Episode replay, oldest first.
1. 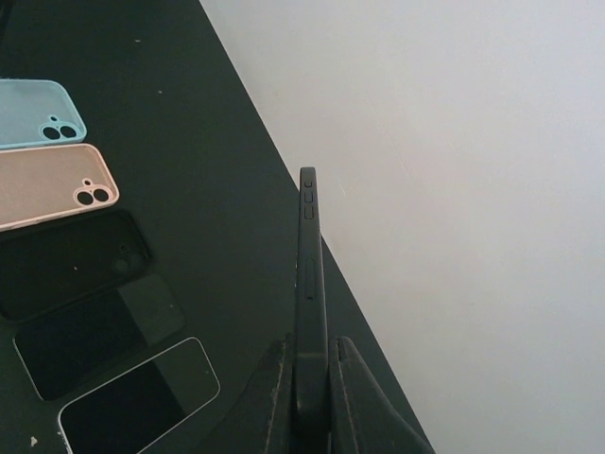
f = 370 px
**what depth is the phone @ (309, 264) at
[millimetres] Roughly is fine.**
110 mm.

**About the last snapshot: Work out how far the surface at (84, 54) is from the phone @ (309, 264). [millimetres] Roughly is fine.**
503 mm.

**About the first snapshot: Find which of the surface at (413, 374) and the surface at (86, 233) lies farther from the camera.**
The surface at (413, 374).

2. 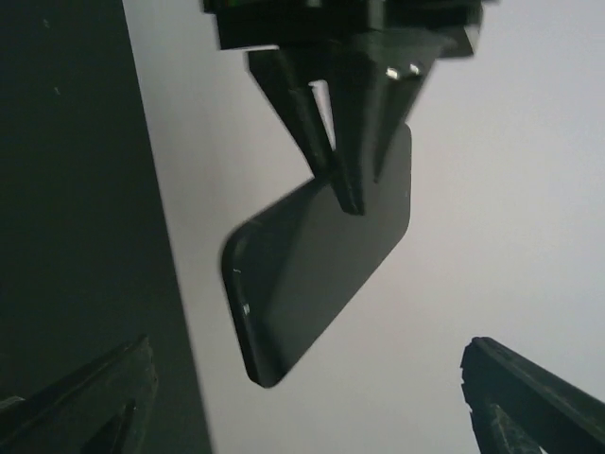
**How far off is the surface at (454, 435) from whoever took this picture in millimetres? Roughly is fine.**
566 mm.

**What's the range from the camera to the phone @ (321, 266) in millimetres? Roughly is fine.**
151 mm.

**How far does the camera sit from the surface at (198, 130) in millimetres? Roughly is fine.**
616 mm.

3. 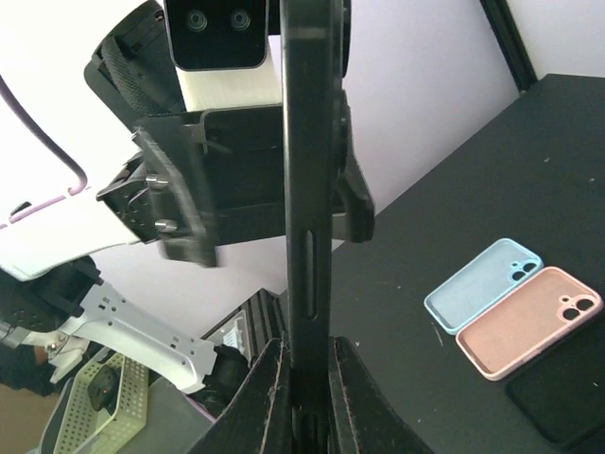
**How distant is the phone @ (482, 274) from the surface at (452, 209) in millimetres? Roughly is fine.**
161 mm.

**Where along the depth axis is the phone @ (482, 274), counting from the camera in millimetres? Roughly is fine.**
512 mm.

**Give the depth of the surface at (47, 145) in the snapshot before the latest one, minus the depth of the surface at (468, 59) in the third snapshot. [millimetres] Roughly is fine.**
-324 mm.

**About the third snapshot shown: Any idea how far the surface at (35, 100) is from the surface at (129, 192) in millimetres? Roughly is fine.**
480 mm.

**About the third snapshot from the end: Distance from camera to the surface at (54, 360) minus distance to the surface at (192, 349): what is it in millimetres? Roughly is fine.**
-91 mm.

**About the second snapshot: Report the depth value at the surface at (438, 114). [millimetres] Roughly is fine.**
537 mm.

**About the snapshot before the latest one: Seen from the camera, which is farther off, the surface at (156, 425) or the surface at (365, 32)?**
The surface at (156, 425).

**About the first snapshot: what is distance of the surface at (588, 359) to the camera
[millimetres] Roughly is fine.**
472 mm.

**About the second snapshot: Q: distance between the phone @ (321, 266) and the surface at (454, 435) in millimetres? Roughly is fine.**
564 mm.

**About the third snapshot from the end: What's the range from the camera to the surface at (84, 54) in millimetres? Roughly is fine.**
463 mm.

